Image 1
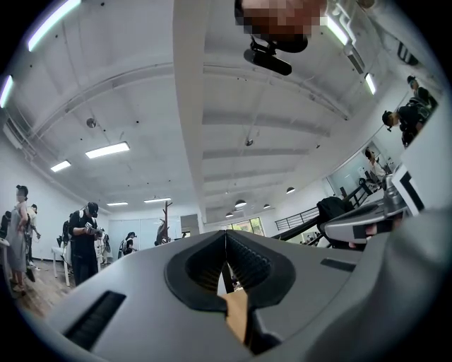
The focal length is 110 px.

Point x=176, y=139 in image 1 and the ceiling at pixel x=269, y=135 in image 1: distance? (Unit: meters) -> 3.04 meters
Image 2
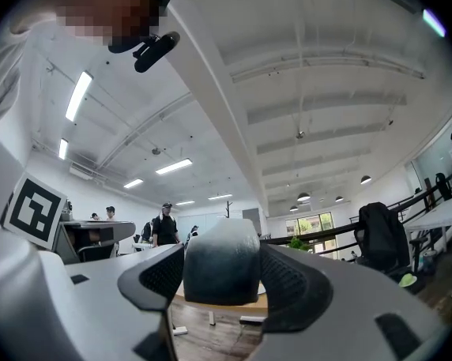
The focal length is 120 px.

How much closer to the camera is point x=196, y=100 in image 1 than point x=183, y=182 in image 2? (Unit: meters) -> 5.15 meters
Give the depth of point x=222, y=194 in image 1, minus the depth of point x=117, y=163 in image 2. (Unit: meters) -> 2.34 meters
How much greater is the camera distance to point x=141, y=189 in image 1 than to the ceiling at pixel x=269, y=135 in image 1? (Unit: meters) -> 1.10 meters
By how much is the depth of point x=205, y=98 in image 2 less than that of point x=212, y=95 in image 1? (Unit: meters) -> 1.04 meters
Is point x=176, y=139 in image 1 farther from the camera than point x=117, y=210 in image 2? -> no
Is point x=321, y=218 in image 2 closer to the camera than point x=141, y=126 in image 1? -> no
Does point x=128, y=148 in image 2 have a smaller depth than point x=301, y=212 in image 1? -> yes
